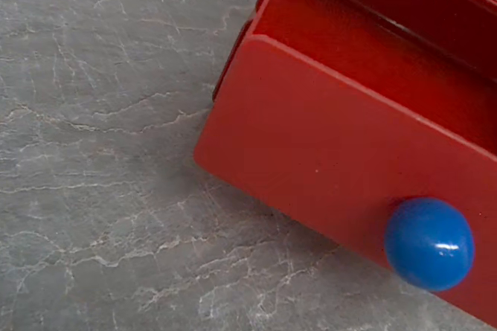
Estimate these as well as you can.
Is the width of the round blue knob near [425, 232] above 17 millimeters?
Yep.
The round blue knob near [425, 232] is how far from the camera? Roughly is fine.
Estimated at 17 centimeters.
